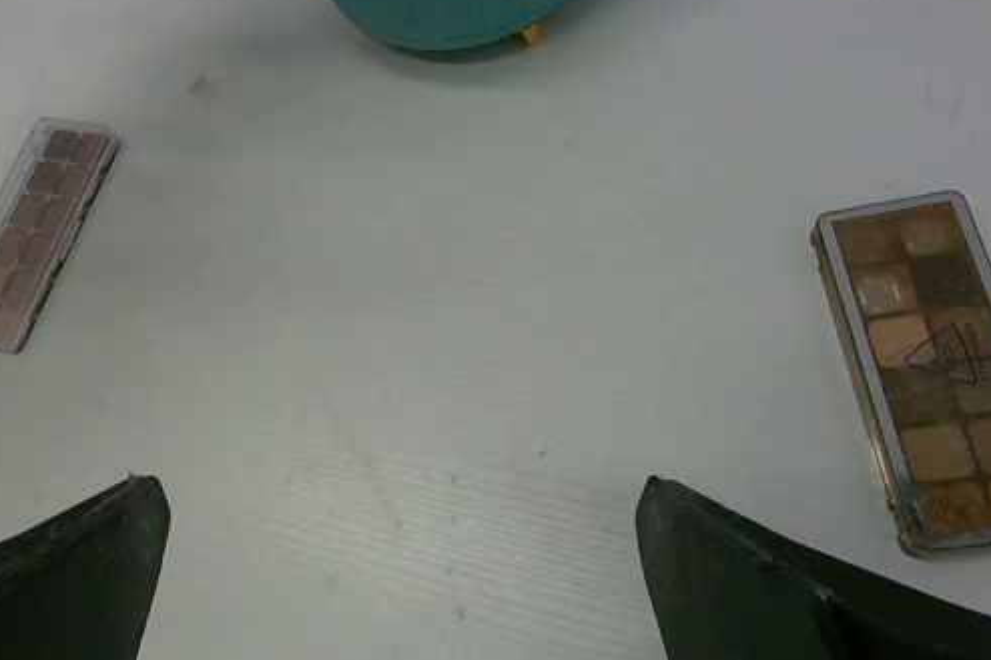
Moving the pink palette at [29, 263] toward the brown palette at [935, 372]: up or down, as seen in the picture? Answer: down
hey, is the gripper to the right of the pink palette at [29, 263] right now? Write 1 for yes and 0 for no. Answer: 1
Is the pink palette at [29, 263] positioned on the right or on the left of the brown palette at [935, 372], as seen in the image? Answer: left
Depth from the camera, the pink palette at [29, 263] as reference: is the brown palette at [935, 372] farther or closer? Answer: closer
